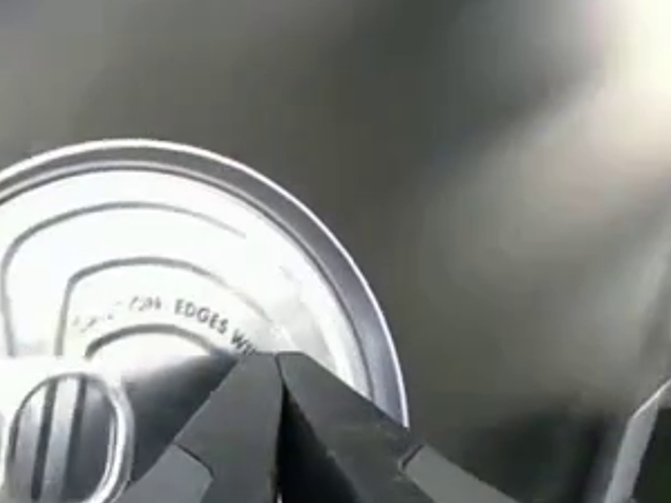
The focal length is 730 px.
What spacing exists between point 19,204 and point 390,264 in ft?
0.28

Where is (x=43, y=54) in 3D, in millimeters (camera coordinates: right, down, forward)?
(-54, -37, 129)

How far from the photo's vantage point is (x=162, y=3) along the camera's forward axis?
145mm

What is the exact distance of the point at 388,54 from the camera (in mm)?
181

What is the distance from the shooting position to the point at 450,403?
0.18 metres

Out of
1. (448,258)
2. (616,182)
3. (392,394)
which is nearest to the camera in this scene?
(392,394)

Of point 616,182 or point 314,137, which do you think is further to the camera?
point 616,182

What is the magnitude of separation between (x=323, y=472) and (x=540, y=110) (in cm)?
16.1

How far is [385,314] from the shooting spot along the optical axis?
17.1 centimetres

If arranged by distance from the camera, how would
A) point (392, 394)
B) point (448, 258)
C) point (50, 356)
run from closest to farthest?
point (50, 356) → point (392, 394) → point (448, 258)

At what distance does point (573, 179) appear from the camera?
8.57 inches

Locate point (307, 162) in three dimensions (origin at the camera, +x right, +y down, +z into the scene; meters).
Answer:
(-0.007, -0.020, 0.162)

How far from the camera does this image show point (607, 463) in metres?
0.20

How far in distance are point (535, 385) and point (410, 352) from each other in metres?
0.04

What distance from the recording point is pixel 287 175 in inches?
6.23

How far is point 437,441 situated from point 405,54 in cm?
9.4

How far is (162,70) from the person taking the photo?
0.470 ft

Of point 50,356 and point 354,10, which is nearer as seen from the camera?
point 50,356

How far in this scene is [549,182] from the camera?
0.21m

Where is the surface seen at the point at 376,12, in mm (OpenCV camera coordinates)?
(9, -58, 181)

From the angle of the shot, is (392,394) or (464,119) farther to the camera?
(464,119)

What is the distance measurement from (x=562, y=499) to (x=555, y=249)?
6.6 centimetres

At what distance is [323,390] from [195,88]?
81 mm
